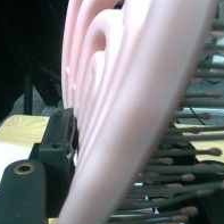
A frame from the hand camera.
how far away is the spot at pixel (11, 100) from the camera in this shot -> ~1.36 m
how far away is the spot at pixel (5, 15) from the camera in this shot -> ~1.17 m
how far away is the spot at pixel (43, 15) from the camera in this shot -> ~1.26 m
